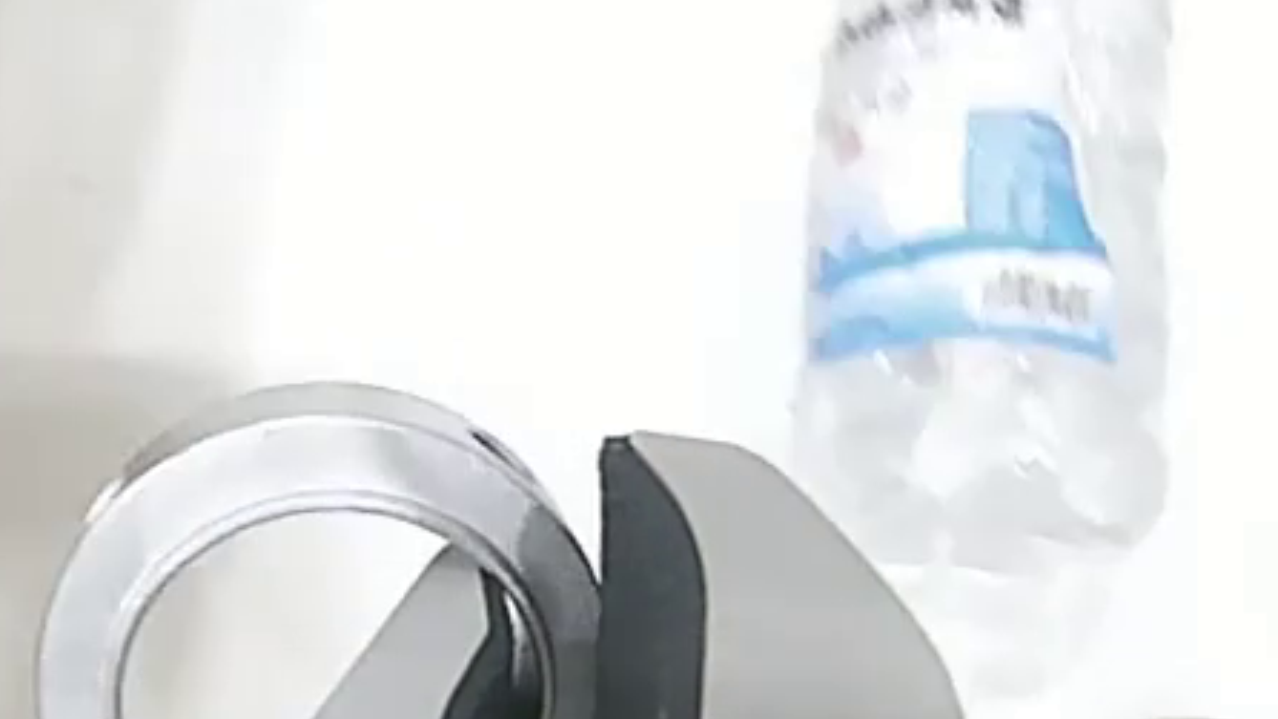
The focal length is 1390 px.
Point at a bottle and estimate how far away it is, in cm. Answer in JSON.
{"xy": [984, 313], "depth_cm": 23.9}
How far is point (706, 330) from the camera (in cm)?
31.1
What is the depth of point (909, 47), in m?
0.254
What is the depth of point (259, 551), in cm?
31.5
